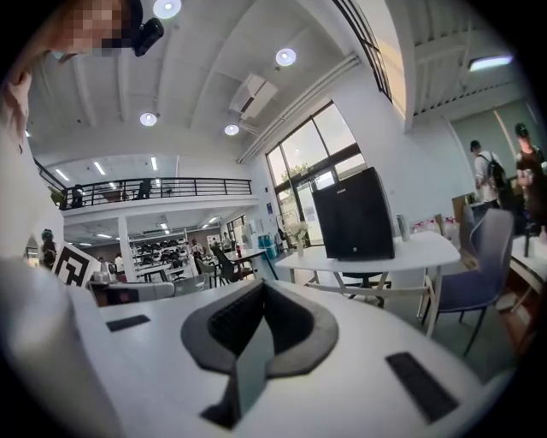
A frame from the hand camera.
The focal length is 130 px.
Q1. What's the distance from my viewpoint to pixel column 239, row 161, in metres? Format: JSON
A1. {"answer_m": 6.02}

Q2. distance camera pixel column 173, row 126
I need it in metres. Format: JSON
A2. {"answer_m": 4.14}

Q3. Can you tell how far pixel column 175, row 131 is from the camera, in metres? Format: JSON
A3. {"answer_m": 4.29}

